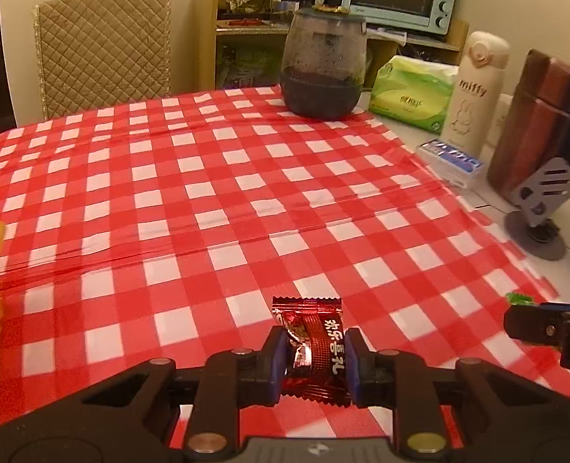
what's the gap in depth from the red-wrapped candy seen at (x=315, y=354) to pixel (x=88, y=241)
Measure in metres. Around 0.173 m deeper.
If I'm looking through this camera, how far away is the checked tablecloth seen at (x=227, y=188)? Measure in metres. Somewhere near 0.387 m.
what is the distance from camera to pixel (x=256, y=66) minus the distance to pixel (x=528, y=312)
Measure in metres. By about 1.168 m.
What's the camera depth reading for pixel (x=273, y=27)? Measure in metres. Maybe 0.970 m.
Give an estimate of the distance between the red-wrapped candy seen at (x=315, y=354) and the checked tablecloth seen at (x=227, y=188). Measure in metres. Approximately 0.276 m.
